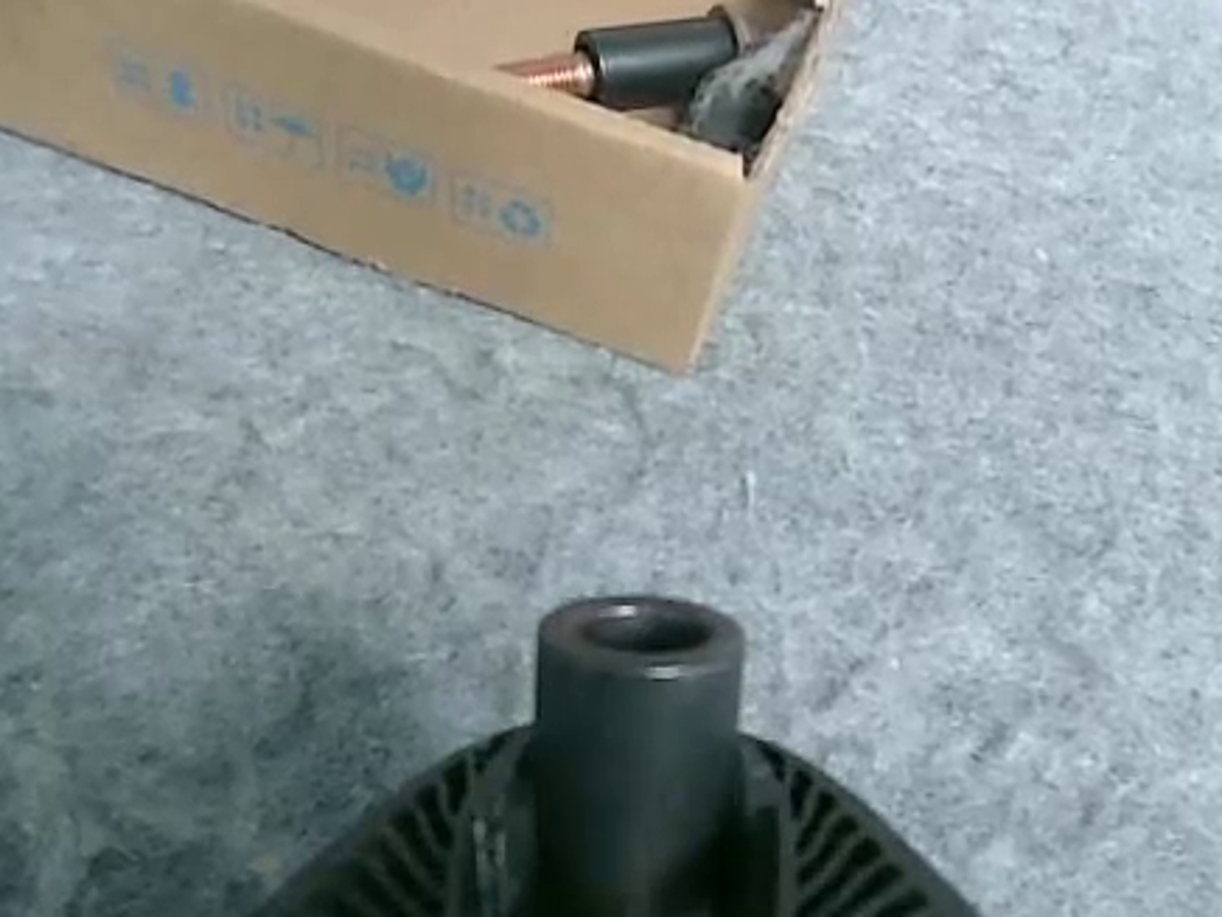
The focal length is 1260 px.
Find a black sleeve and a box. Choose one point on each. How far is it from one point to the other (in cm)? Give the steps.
Black sleeve: pixel (643, 696), depth ≈ 11.1 cm
Box: pixel (278, 79), depth ≈ 22.3 cm
Difference in the image plane ≈ 11.6 cm
Depth difference = 22.3 − 11.1 = 11.2 cm
Straight-line distance = √(difference in the image plane² + depth difference²) = √(11.6² + 11.2²) = 16.1 cm
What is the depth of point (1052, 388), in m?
0.270
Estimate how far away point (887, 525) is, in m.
0.239
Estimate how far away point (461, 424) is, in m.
0.233
